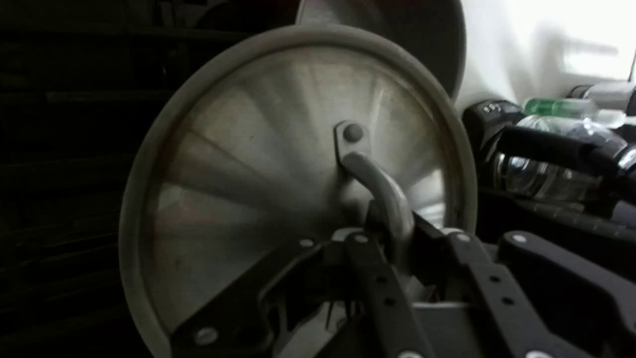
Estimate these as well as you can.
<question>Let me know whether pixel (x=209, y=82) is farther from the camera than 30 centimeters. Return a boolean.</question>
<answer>false</answer>
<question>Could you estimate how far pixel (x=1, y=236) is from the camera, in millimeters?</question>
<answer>292 millimeters</answer>
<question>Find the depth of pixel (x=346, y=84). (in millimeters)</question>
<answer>170 millimeters</answer>
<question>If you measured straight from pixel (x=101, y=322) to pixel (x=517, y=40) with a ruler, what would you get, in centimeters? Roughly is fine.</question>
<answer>70 centimeters</answer>
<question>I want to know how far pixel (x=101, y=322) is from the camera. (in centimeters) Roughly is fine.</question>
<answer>32 centimeters</answer>
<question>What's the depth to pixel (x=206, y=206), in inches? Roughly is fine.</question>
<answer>6 inches</answer>
